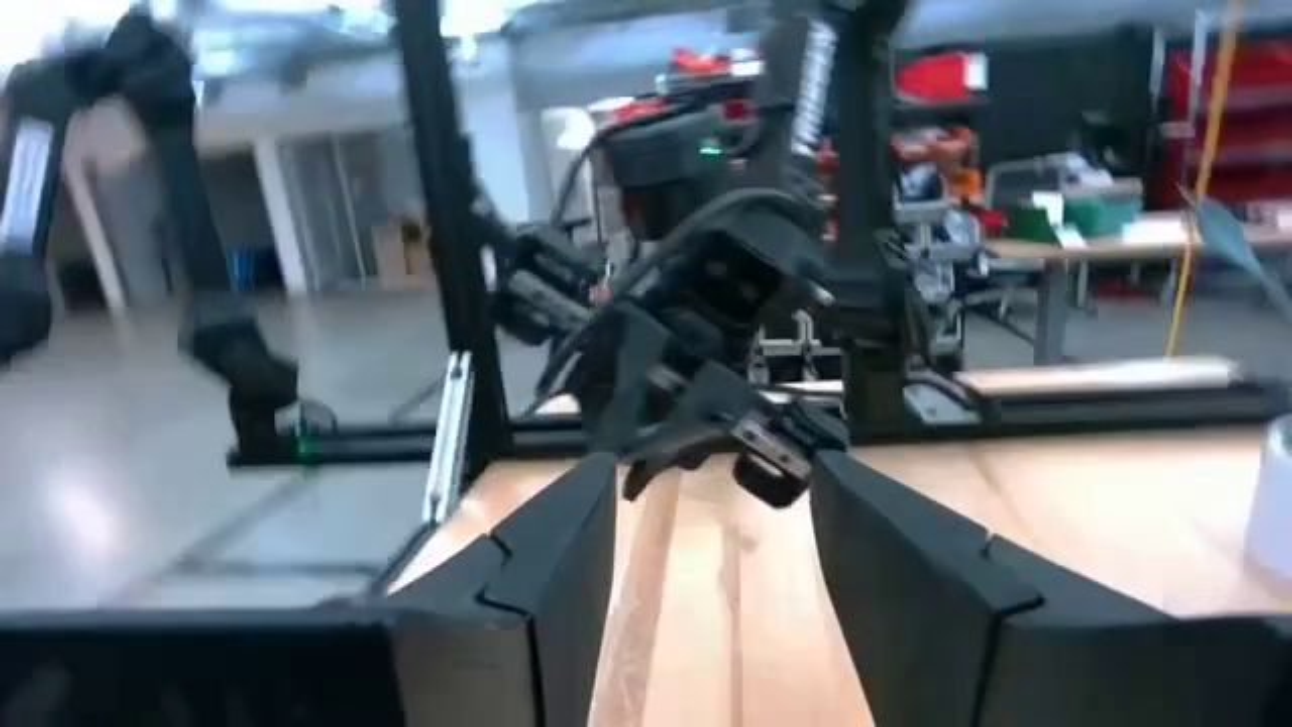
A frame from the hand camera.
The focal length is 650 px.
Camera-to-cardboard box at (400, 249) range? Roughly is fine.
5154 mm.
